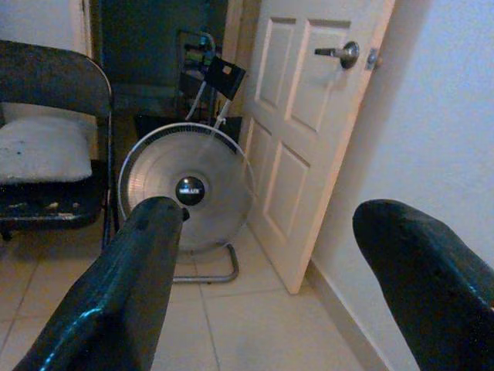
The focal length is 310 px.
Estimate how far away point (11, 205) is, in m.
0.748
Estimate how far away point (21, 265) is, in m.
1.027
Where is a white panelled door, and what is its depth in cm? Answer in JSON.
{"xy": [309, 116], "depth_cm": 96.6}
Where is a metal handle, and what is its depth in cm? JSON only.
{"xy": [340, 52], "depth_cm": 79.1}
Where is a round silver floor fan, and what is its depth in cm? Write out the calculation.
Location: (185, 190)
Edge pixels: (123, 163), (250, 209)
Apparent span = √((250 − 123)² + (209 − 163)²) = 135 px
Physical span ≈ 42.8 cm
Depth = focal length × physical span / apparent span = 310 × 42.8 / 135 = 98.3 cm
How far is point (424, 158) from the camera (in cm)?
71.8
